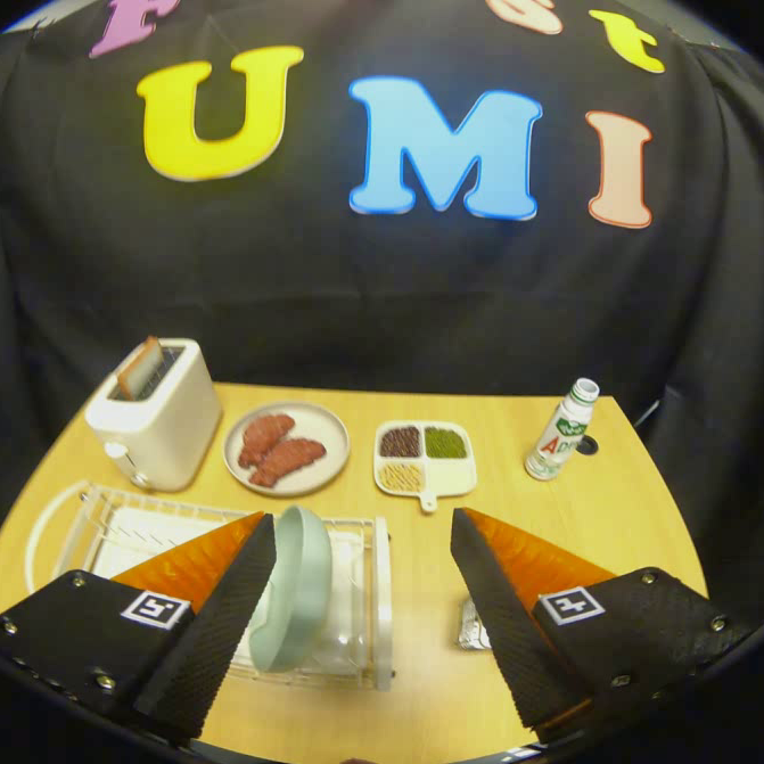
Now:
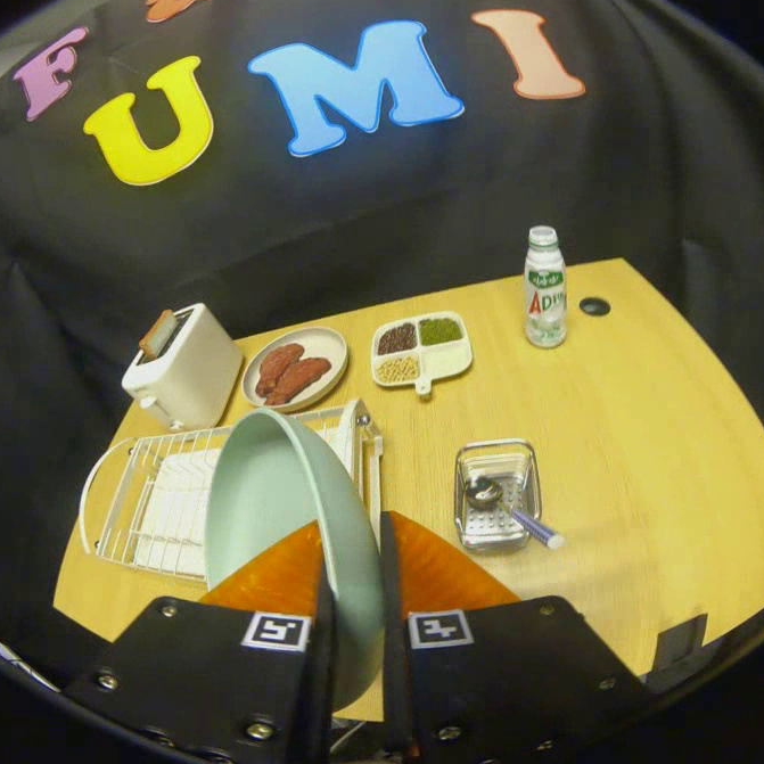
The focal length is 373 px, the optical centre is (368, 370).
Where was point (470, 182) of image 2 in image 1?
[509, 290]
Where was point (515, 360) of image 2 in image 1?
[512, 488]
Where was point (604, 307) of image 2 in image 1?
[591, 446]
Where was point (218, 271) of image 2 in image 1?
[216, 304]
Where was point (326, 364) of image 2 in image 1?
[321, 450]
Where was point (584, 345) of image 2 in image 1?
[572, 482]
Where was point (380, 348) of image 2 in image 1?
[383, 448]
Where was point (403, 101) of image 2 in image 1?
[484, 188]
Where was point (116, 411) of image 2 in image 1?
[53, 420]
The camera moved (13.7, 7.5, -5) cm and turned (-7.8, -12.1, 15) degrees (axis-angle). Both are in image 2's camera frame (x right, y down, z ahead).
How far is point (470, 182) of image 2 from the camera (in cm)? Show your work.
In image 1: (509, 290)
Lens distortion: too large to triangulate
Depth ≈ 61.8 cm
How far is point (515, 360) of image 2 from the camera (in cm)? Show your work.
In image 1: (512, 488)
Lens distortion: too large to triangulate
Depth ≈ 51.6 cm
